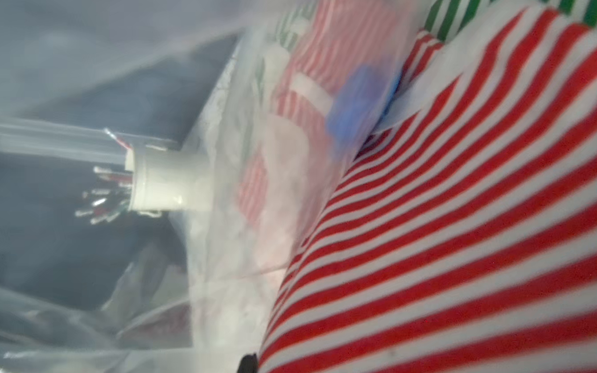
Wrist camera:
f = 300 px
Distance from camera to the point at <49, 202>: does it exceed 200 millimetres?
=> Yep
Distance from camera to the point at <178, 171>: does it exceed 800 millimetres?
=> Nope
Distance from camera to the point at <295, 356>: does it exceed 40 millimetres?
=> Yep
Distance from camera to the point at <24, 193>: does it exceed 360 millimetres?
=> Yep
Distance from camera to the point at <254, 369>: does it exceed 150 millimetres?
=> Nope
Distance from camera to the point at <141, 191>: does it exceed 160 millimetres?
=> Yep
